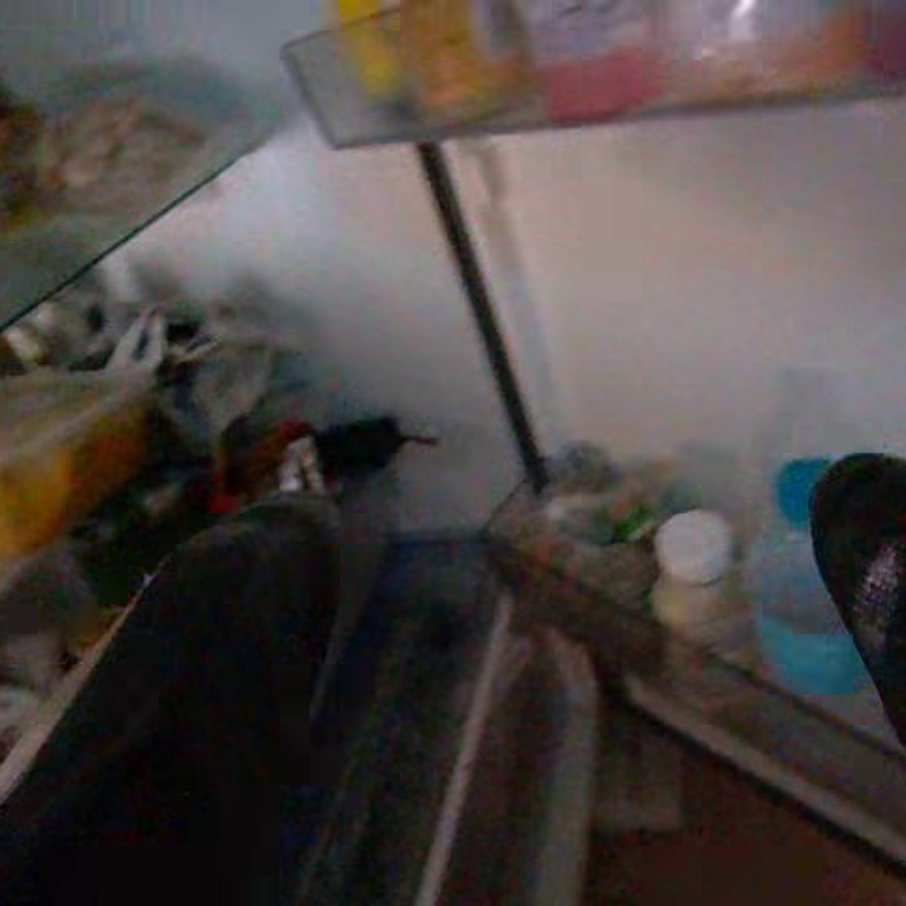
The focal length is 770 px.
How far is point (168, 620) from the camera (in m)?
0.07
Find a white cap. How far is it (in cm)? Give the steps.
Location: (695, 542)
Endpoints: (655, 547), (731, 547)
Apparent size = 731 − 655 = 76 px
Real size ≈ 4.7 cm
Distance = focal length × real size / apparent size = 770 × 4.7 / 76 = 47.6 cm
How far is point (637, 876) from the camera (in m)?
0.86
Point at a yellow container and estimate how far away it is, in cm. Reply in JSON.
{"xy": [74, 448], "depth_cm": 45.6}
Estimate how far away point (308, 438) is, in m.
0.62
